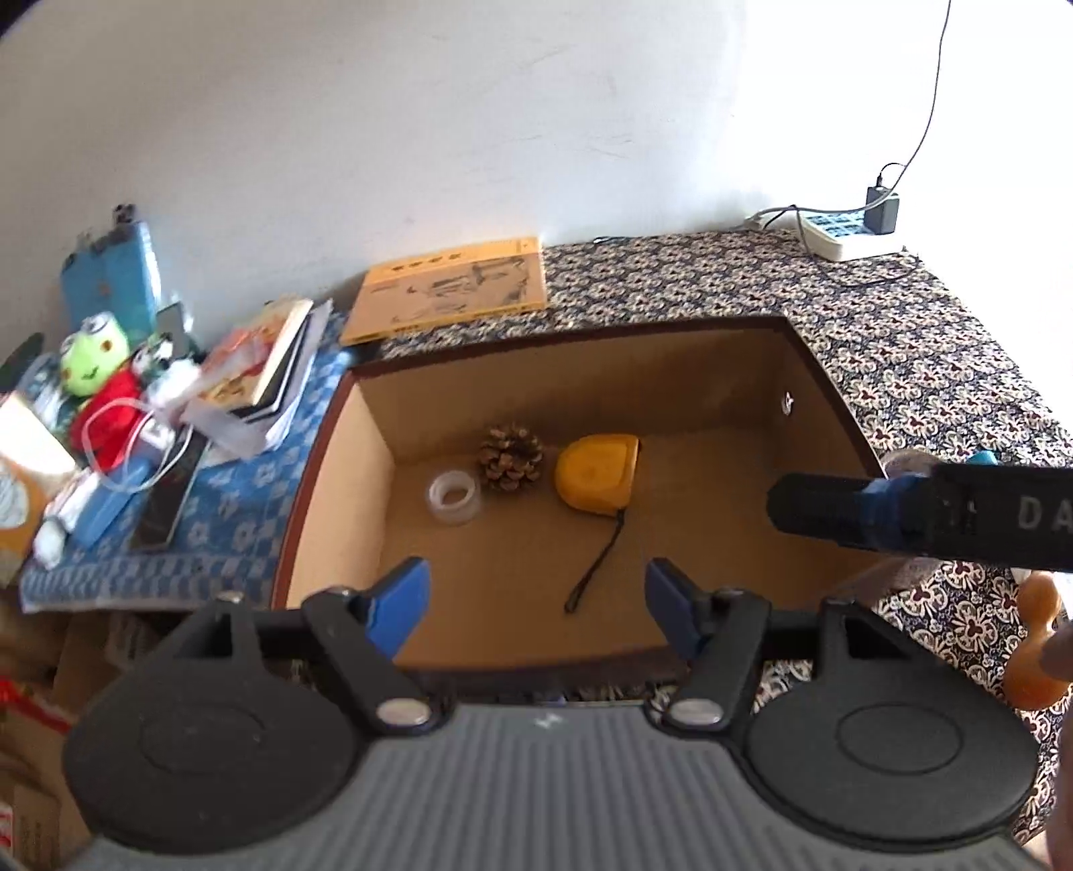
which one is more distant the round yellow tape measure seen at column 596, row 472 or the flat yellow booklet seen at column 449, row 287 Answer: the flat yellow booklet
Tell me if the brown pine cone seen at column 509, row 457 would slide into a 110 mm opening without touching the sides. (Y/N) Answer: Y
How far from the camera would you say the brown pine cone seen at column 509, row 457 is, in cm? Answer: 35.0 cm
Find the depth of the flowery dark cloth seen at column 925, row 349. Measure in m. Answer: 0.421 m
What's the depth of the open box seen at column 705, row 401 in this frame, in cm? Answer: 36.6 cm
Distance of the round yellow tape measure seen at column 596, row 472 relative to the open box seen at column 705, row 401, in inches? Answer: 4.0 in
